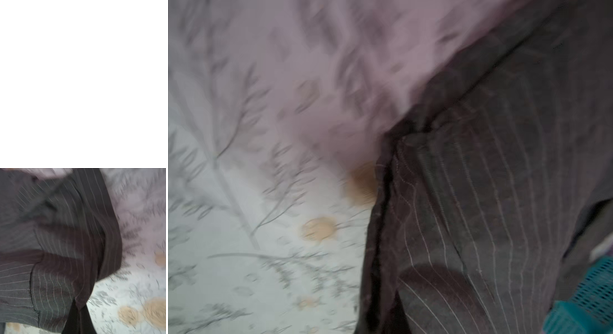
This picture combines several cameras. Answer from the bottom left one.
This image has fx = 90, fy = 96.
**depth from camera for the spot at <131, 311>**
14.2cm

**Would you say the spot at <161, 215> sits under 19cm away from the camera? Return a boolean.**
True

**Nearer to camera: the spot at <15, 203>, or the spot at <126, 289>?**
The spot at <126, 289>

